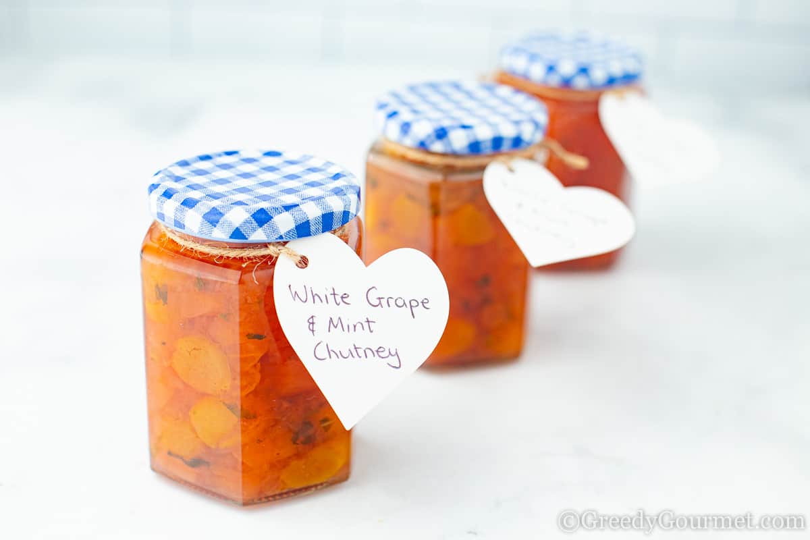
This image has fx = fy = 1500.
larger by longest dimension, the glass jar at pixel x=235, y=326 vs the blue gingham jar lid at pixel x=254, y=197 = the glass jar
depth of the blue gingham jar lid at pixel x=254, y=197 = 0.463 m
the glass jar at pixel x=235, y=326 width estimate = 0.070 m
breadth of the heart-shaped paper tag at pixel x=359, y=318 = 0.055 m
